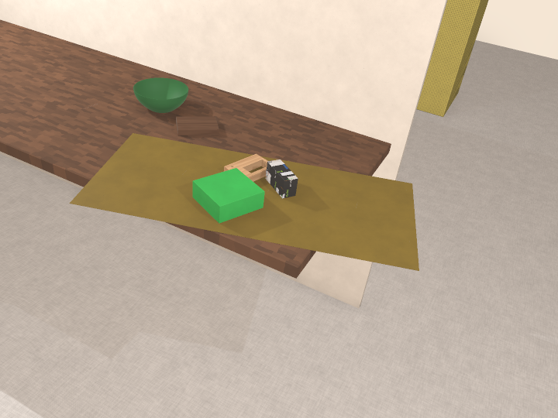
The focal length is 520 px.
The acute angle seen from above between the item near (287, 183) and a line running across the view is 63 degrees.
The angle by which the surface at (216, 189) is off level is 0 degrees.
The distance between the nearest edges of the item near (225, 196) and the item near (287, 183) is 2.2 inches.
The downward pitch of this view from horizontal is 35 degrees.
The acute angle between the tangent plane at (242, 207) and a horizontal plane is 90 degrees.
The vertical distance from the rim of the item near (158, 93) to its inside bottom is 1.9 inches.
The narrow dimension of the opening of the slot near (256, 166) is 1.1 inches.
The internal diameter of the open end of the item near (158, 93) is 5.4 inches.
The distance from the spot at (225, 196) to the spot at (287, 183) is 5.5 inches.
